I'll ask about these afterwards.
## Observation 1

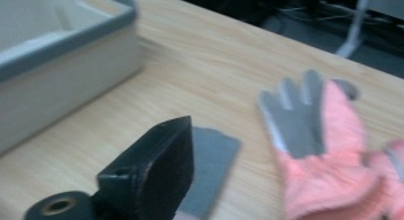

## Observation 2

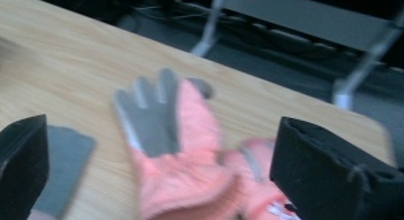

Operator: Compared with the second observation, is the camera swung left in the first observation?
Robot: yes
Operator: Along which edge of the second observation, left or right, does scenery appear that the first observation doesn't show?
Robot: right
